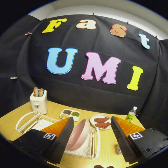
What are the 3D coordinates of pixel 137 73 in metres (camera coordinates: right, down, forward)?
(0.603, -0.142, 0.706)

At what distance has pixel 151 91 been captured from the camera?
2.416 feet

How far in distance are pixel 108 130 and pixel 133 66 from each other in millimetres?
762

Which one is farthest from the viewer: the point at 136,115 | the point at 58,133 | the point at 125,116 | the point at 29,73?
the point at 136,115

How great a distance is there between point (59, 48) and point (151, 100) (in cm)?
132.3

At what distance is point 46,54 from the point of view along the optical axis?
0.693 meters

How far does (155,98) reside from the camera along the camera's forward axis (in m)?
0.645

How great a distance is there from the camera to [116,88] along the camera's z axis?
73.4 centimetres

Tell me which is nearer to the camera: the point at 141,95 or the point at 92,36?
the point at 92,36

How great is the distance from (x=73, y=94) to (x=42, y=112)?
37.2 centimetres

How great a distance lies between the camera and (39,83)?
753 millimetres

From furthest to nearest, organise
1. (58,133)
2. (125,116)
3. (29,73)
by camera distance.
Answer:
1. (29,73)
2. (125,116)
3. (58,133)

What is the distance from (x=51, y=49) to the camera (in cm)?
68.2

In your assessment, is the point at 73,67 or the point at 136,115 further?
the point at 136,115

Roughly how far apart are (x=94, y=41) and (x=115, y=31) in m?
0.320

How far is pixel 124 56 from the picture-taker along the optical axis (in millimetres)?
680

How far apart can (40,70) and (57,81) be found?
252 mm

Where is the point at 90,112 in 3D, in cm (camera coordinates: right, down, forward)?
(5.6, 30.2, 66.6)

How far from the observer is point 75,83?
0.734 metres

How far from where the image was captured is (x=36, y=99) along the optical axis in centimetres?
44.2

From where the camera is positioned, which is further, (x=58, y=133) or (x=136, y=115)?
(x=136, y=115)

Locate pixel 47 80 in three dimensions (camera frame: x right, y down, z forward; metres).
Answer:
(-0.383, -0.044, 0.741)

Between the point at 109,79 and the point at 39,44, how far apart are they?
94.1cm
